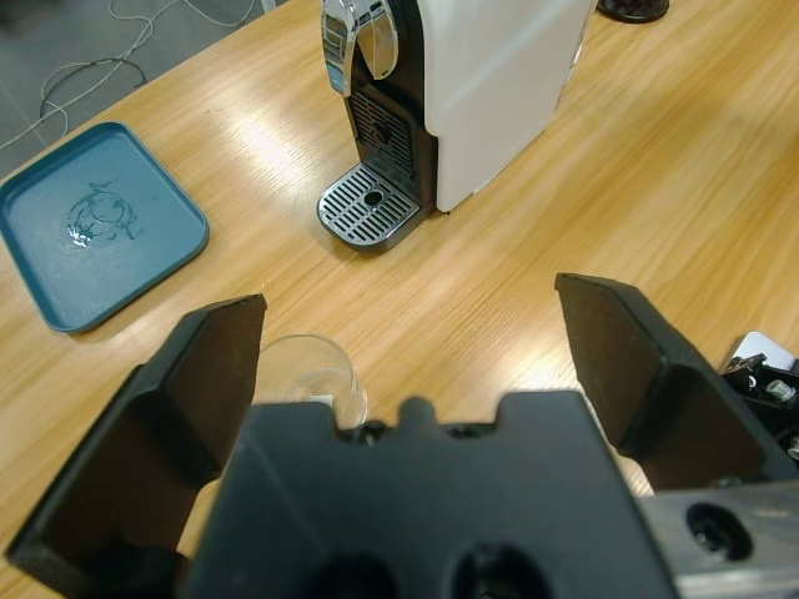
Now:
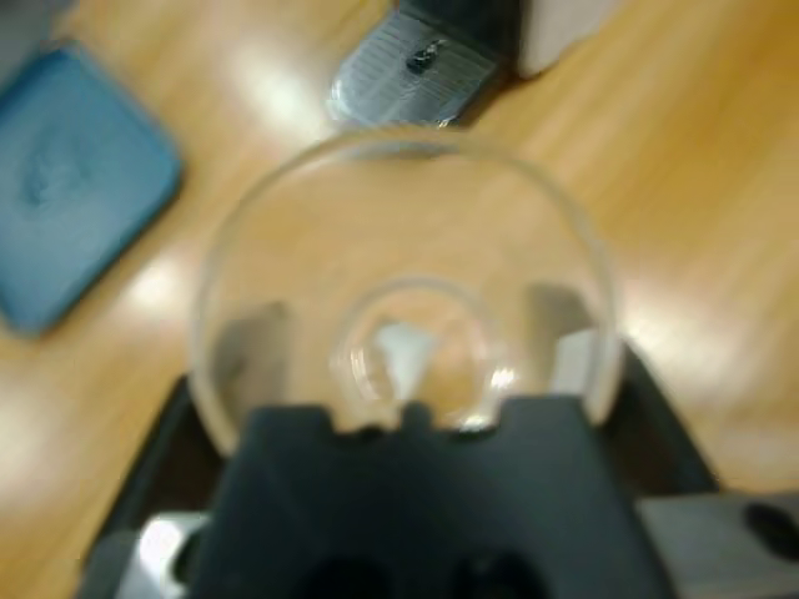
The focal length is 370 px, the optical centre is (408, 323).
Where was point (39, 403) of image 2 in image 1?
[66, 386]
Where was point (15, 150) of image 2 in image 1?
[66, 194]
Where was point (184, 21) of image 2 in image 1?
[217, 129]
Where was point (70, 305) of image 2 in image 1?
[104, 317]
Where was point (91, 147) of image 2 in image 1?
[134, 206]
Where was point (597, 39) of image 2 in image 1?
[483, 198]
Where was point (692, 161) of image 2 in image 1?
[523, 279]
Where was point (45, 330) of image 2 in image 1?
[79, 333]
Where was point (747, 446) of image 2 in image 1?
hidden
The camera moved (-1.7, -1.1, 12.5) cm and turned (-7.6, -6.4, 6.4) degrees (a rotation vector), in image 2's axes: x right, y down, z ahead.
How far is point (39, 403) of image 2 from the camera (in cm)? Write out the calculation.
In image 1: (66, 386)
Lens distortion: too large to triangulate
Depth by eye ≈ 23.9 cm
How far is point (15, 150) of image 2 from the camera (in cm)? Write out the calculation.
In image 1: (66, 194)
Lens distortion: too large to triangulate
Depth by eye ≈ 29.7 cm
